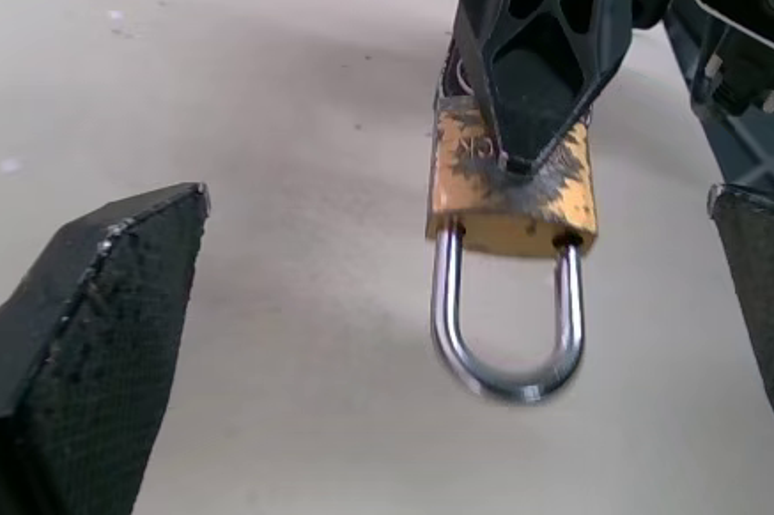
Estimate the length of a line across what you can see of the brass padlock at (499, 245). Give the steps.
Physical size ≈ 2.3 cm
Edges: (437, 241), (585, 251)
Size in pixels = √((585 − 437)² + (251 − 241)²) = 148 px
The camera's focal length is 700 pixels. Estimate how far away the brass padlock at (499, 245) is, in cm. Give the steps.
Depth = focal length × physical size ÷ size in pixels = 700 × 2.3 ÷ 148 = 10.9 cm
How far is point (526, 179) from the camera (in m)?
0.105
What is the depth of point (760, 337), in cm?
8.8
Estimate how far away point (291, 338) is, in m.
0.198
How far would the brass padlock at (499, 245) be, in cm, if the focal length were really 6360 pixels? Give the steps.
Depth = focal length × physical size ÷ size in pixels = 6360 × 2.3 ÷ 148 = 98.8 cm
